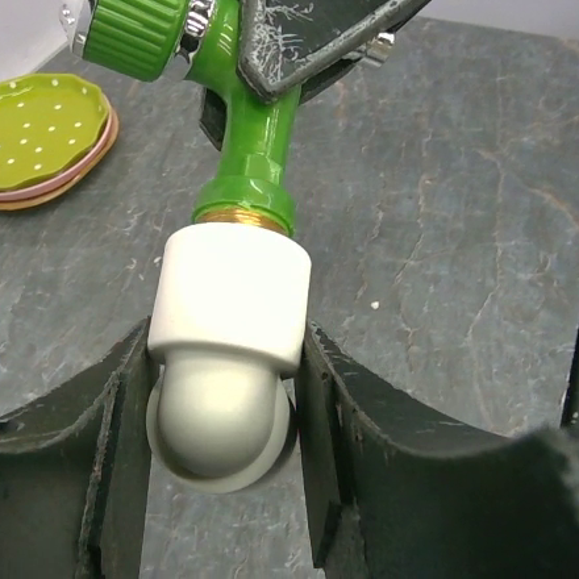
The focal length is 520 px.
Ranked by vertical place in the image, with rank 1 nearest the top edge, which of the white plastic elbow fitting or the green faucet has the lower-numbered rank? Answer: the green faucet
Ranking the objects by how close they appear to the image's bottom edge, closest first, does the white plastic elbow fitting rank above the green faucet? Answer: yes
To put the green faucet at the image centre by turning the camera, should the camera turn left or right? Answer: left
